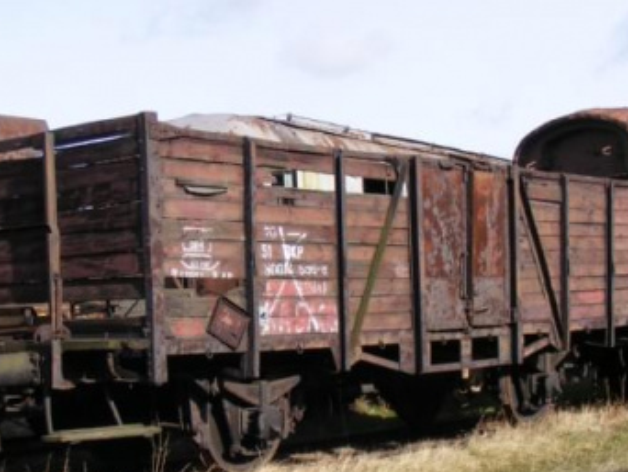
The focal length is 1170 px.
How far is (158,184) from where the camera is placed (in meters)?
8.19

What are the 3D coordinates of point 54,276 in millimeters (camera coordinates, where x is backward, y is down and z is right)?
(-8511, 296, -1908)

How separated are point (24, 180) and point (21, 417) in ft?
6.00

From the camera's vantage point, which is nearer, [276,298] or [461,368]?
[276,298]

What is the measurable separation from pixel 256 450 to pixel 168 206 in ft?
8.25

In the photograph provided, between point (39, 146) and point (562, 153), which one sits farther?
point (562, 153)

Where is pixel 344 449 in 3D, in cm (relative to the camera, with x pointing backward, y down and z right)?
(-1184, 215, 30)

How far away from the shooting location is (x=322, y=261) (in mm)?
9607

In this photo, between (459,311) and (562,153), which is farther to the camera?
(562,153)

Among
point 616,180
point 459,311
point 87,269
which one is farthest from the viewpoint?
point 616,180

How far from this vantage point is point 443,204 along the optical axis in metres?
10.9

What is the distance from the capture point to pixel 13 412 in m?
8.61

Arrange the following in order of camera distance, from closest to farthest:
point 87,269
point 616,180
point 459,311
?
1. point 87,269
2. point 459,311
3. point 616,180

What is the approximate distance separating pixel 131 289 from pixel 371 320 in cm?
260

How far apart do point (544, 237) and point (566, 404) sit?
4072 millimetres

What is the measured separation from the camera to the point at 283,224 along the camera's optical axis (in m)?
9.25

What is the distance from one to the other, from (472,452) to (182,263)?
12.9ft

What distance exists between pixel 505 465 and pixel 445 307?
152cm

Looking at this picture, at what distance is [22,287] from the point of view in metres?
8.78

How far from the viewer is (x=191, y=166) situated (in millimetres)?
8533

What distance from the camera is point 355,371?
10.9 m

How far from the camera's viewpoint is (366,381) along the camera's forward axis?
37.1ft

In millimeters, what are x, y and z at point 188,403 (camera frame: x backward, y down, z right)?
(-9160, 1315, -988)
